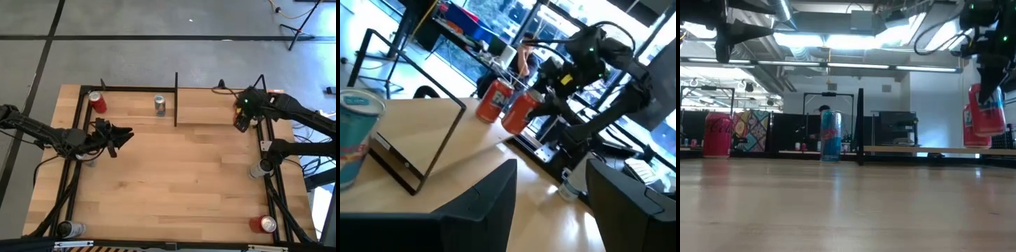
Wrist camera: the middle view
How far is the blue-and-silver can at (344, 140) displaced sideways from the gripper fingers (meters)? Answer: left: 0.224 m
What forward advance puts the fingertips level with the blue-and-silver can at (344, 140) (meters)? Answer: 0.141 m
